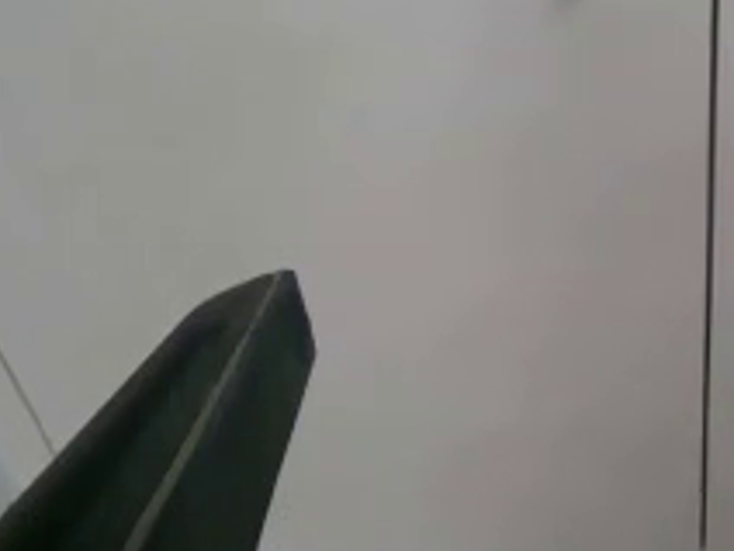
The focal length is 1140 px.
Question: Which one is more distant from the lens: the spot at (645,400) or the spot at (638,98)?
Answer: The spot at (645,400)

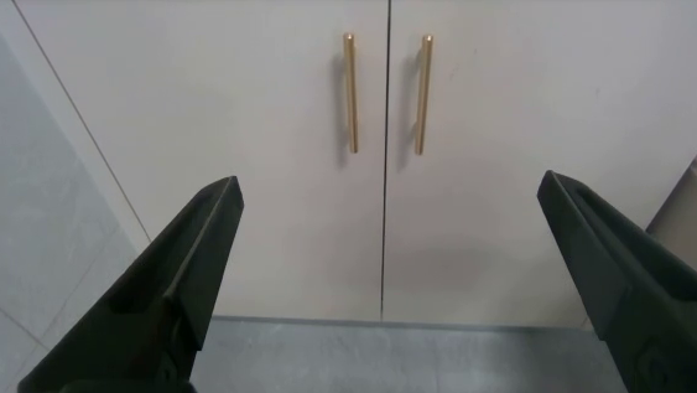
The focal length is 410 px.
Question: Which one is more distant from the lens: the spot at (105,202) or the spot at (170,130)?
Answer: The spot at (105,202)

